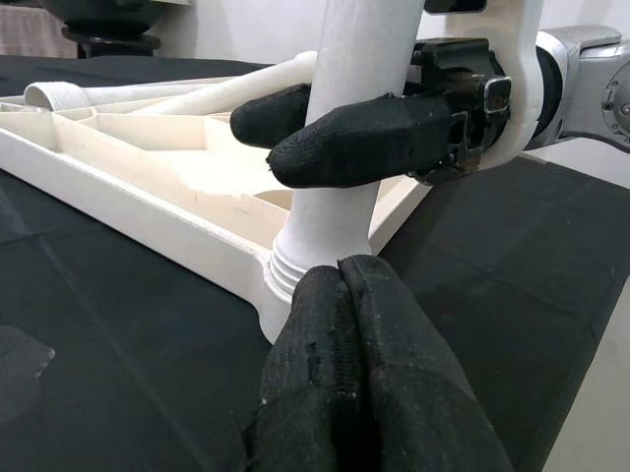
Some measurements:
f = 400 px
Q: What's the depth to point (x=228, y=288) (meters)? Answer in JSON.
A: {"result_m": 0.218}
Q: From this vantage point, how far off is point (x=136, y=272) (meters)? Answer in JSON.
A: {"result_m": 0.228}
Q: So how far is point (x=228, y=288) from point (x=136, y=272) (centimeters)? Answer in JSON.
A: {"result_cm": 5.6}
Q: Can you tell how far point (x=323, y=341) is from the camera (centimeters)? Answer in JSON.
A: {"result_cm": 6.5}
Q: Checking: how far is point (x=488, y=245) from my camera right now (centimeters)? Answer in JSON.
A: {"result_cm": 34.1}
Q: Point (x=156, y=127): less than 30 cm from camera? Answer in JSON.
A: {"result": false}
